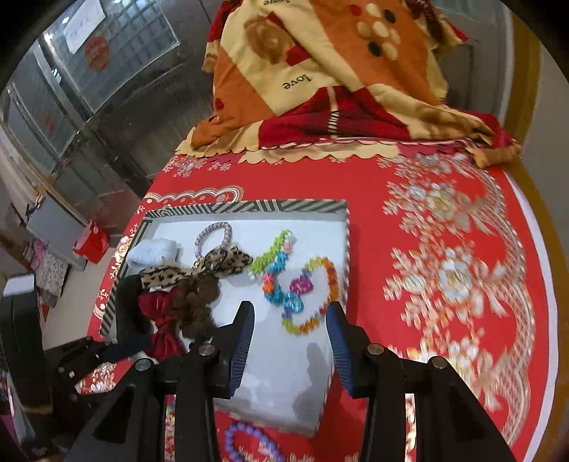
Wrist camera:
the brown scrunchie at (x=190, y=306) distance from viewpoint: 224 mm
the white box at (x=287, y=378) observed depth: 184 mm
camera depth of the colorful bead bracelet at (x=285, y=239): 250 mm
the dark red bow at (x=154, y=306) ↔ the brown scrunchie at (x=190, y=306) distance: 55 mm
